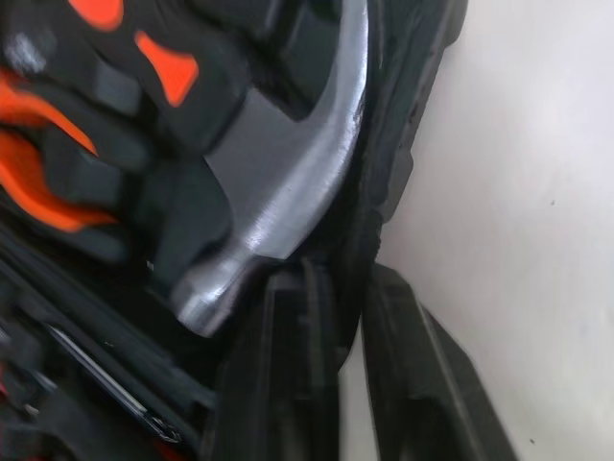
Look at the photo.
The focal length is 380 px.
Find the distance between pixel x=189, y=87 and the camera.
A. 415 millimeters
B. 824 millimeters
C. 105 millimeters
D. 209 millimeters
C
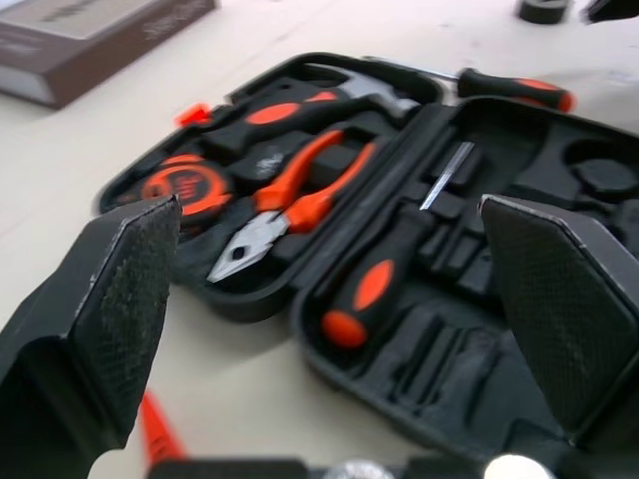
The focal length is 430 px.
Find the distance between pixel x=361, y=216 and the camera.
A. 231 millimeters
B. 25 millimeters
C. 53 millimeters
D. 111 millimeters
A
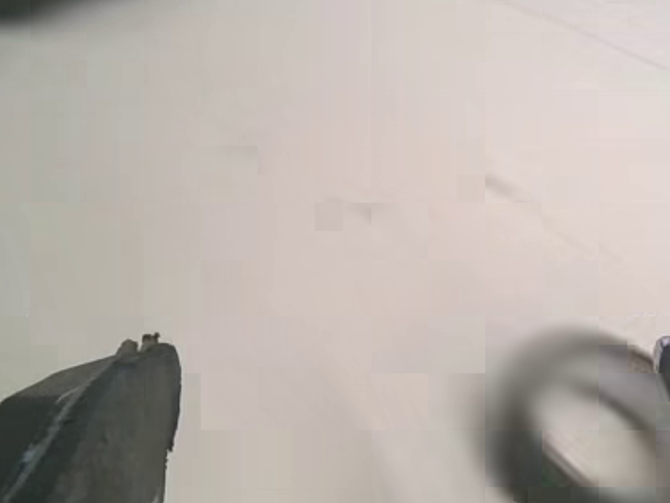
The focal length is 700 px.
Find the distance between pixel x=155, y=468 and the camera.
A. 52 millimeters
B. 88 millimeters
B
